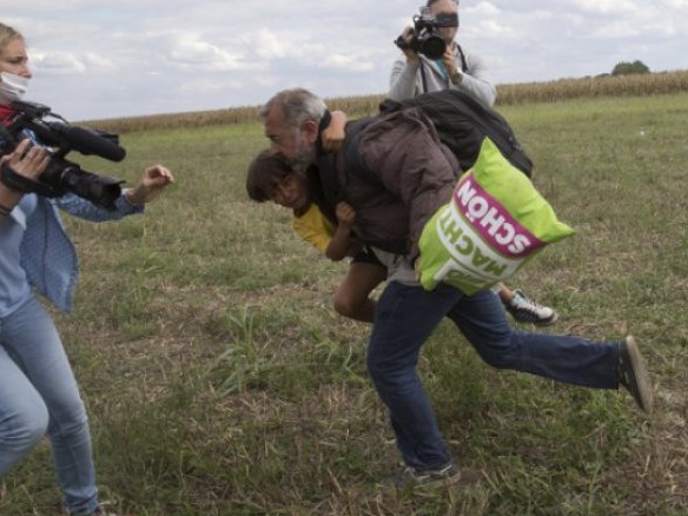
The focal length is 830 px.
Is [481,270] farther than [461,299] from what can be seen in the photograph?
No

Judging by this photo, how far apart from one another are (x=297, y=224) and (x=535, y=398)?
4.32 ft

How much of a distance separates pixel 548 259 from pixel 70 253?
381 centimetres

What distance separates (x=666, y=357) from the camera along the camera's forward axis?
13.2 ft

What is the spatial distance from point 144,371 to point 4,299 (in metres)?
2.01

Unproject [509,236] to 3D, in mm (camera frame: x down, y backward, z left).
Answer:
(-66, -2479, -498)

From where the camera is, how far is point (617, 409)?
11.3 ft

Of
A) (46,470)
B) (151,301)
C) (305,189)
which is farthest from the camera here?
(151,301)

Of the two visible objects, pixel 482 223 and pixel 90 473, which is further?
pixel 90 473

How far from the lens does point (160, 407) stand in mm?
3968

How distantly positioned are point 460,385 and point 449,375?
0.29 ft

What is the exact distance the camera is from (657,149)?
36.9ft

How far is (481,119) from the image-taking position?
9.43 feet

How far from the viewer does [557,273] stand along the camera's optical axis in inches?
221

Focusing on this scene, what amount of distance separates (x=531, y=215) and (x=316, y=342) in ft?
7.90

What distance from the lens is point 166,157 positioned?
65.3 ft

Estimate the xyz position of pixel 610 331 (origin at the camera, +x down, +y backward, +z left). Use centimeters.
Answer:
(40, -444, -144)

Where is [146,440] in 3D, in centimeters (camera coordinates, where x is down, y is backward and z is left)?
(79, -359, 86)

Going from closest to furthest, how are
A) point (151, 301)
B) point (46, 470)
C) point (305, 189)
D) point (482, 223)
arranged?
point (482, 223)
point (305, 189)
point (46, 470)
point (151, 301)

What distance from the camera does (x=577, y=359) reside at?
10.3ft

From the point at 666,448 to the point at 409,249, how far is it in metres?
1.32

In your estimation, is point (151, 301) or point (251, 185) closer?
point (251, 185)

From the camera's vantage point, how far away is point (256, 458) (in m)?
3.49
